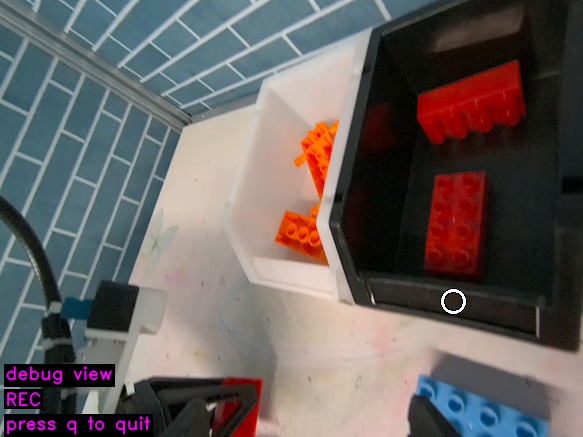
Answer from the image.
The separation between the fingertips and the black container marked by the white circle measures 118 millimeters.
